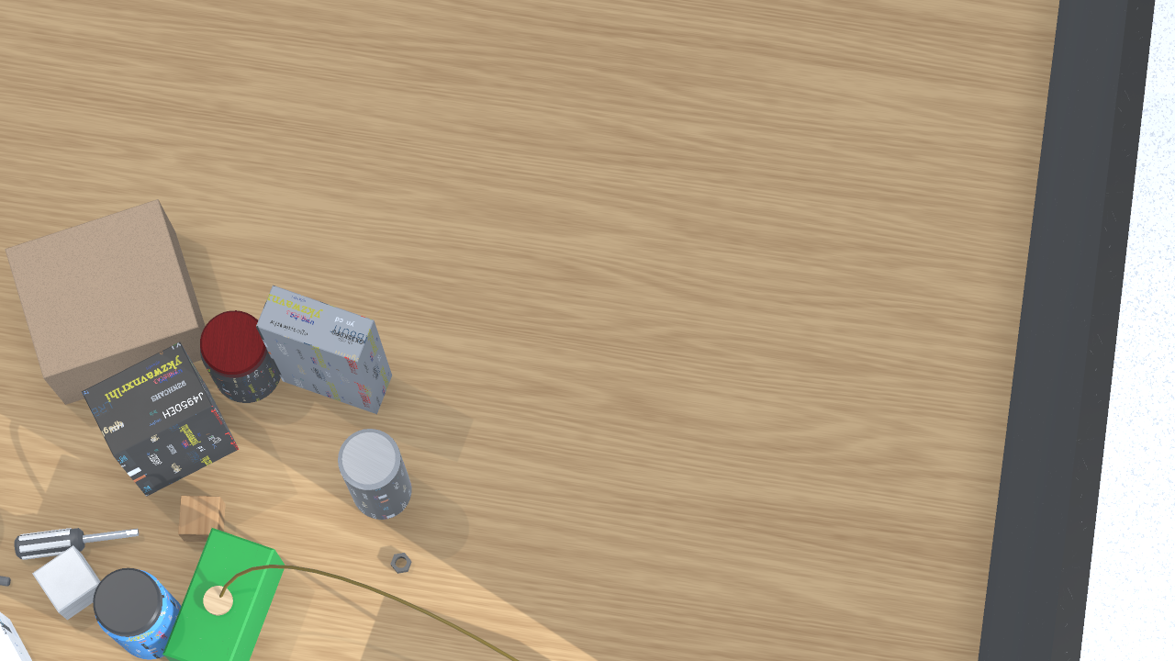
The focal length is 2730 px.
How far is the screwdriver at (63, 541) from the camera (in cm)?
235.9
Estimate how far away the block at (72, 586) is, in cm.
239.5
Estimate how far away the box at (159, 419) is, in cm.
225.5
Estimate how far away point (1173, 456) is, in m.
3.181
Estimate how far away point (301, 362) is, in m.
2.351
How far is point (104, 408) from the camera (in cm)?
228.6
